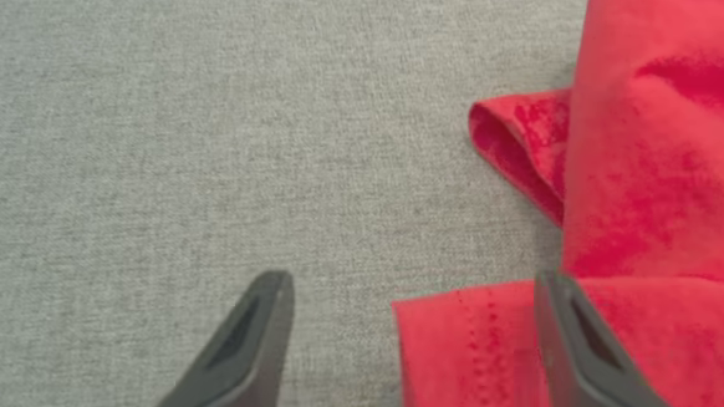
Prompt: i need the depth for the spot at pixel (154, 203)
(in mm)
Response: 171 mm

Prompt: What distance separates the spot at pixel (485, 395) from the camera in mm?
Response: 100 mm

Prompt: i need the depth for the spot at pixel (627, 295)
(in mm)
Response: 104 mm

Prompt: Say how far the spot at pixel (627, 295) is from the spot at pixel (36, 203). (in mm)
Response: 154 mm

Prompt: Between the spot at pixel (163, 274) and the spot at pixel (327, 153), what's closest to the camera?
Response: the spot at pixel (163, 274)

